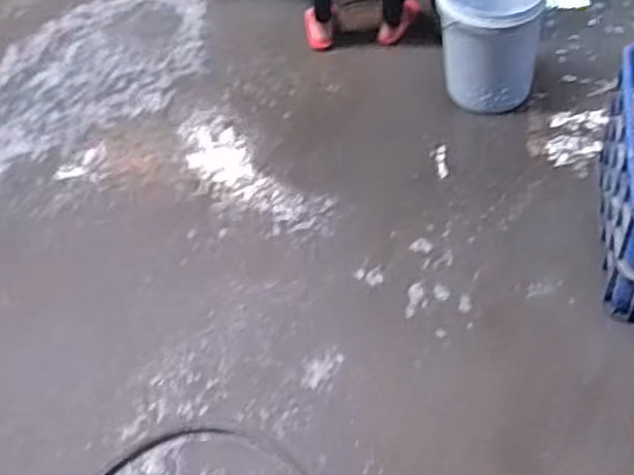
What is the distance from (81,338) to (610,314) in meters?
1.345

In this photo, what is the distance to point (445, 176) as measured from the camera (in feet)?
6.902

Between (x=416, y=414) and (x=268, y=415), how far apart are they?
1.151 feet

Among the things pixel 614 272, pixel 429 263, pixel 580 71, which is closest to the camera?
pixel 614 272

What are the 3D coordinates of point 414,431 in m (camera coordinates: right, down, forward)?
(0.226, 0.456, 1.580)

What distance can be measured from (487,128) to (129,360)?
49.78 inches

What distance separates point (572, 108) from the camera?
7.158 ft

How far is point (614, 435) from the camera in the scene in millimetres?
1454

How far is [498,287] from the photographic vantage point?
5.744ft

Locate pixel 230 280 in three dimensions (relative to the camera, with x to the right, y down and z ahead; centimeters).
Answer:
(-22.0, 12.1, 196.8)

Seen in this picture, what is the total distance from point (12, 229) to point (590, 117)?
173.1 cm

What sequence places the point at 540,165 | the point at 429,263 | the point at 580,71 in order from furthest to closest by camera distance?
the point at 580,71
the point at 540,165
the point at 429,263

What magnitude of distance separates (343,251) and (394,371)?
1.385 ft

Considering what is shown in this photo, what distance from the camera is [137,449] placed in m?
1.673

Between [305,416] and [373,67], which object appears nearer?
[305,416]

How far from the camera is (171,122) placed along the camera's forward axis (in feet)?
8.062

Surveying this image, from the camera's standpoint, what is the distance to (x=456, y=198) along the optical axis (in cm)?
202.8

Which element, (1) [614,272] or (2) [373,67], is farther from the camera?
(2) [373,67]

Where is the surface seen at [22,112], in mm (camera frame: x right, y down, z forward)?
(-925, -393, 2616)

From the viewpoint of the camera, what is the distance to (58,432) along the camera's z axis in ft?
5.738

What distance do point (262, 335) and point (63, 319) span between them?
51.9 centimetres

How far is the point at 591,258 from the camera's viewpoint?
5.655ft
